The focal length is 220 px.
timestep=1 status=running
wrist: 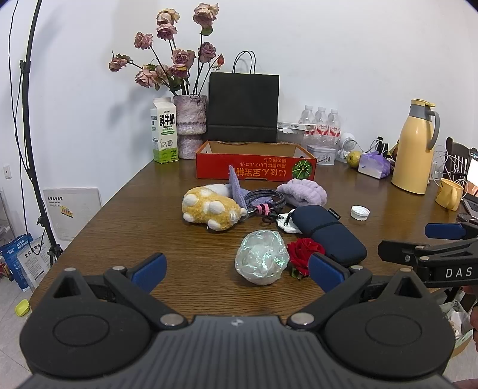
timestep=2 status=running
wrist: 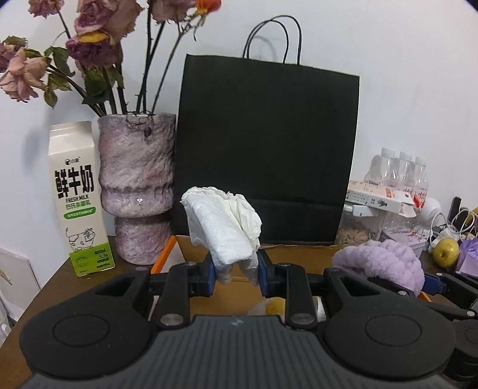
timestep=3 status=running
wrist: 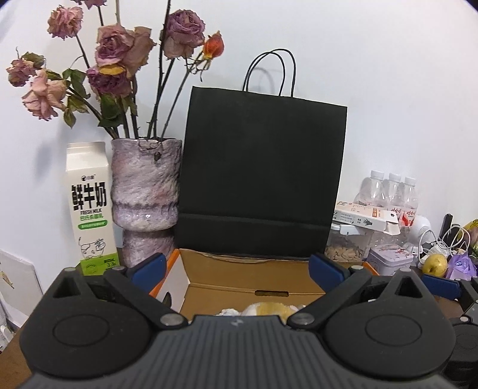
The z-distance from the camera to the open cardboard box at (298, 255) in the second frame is 12 inches.
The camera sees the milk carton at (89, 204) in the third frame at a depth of 11 inches.
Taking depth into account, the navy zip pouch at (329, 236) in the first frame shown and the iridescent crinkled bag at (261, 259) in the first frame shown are 5 inches apart.
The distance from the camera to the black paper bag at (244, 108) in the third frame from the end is 30 inches.
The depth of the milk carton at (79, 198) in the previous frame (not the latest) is 10 inches.
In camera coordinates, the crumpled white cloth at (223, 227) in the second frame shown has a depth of 5 inches.
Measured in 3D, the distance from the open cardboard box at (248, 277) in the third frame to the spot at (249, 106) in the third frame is 11 inches.
